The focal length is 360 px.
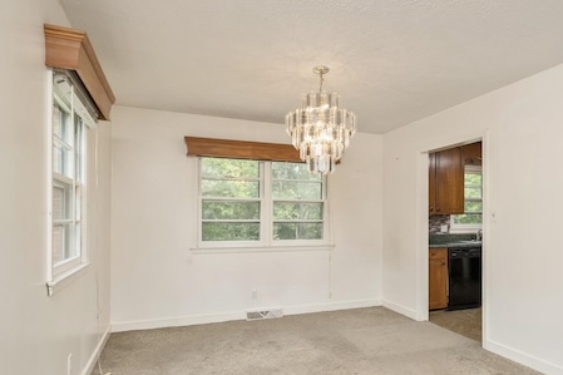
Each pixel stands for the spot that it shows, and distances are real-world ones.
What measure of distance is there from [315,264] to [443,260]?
177cm

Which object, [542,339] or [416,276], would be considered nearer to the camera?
[542,339]

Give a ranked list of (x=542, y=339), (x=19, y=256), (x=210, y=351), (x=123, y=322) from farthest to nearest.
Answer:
(x=123, y=322), (x=210, y=351), (x=542, y=339), (x=19, y=256)

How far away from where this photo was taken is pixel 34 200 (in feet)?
5.98

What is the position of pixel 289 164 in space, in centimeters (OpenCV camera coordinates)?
(11, -29, 477)

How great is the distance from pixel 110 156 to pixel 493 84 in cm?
398

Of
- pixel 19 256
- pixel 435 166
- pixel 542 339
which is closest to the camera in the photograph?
pixel 19 256

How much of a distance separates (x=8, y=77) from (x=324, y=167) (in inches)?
76.7

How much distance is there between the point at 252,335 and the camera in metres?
3.81

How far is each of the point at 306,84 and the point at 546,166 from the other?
2.17m

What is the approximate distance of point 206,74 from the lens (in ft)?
10.5

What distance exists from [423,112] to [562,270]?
7.16 feet

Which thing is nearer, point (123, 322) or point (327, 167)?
point (327, 167)

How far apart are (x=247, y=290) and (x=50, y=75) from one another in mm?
3176

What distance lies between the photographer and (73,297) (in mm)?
2471

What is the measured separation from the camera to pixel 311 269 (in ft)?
15.5

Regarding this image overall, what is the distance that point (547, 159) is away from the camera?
2.82 m

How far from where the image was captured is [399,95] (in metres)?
3.58

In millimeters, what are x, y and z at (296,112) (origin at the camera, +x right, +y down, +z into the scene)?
(124, -572, 2761)

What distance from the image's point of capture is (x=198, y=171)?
4.41 metres

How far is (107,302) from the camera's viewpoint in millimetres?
3854

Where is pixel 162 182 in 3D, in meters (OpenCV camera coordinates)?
(-1.38, -0.05, 4.29)

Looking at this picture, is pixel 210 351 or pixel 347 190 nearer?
pixel 210 351
